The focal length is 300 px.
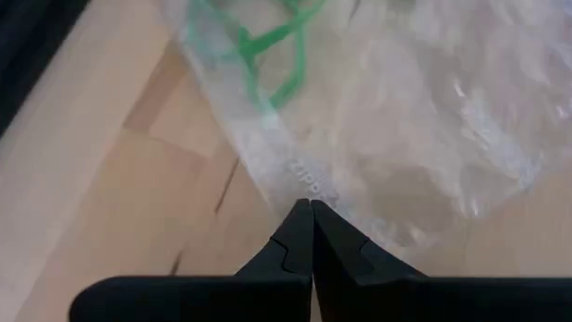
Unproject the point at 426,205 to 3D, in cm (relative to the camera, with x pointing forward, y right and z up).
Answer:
(10.6, 5.0, -1.6)

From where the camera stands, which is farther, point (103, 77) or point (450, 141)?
point (103, 77)

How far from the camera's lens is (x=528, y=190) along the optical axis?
0.10 meters

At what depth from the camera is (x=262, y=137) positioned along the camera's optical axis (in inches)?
4.76

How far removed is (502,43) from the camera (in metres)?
0.12

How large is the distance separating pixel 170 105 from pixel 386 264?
109 millimetres

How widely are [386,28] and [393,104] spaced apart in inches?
1.41

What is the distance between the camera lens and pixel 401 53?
0.12 metres

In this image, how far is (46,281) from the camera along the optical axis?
11.4 centimetres

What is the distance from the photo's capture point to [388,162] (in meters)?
0.11

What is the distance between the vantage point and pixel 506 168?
0.350ft

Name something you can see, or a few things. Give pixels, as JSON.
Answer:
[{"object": "light green bands", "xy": [263, 42]}]

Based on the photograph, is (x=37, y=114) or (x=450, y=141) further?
(x=37, y=114)

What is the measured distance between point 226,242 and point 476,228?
8.8cm

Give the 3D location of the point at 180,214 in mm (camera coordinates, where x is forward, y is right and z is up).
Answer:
(116, -41, -21)

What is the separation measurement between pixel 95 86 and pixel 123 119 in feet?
0.08

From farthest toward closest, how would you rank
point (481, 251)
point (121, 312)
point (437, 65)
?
point (437, 65) → point (481, 251) → point (121, 312)

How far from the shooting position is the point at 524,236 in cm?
10.0
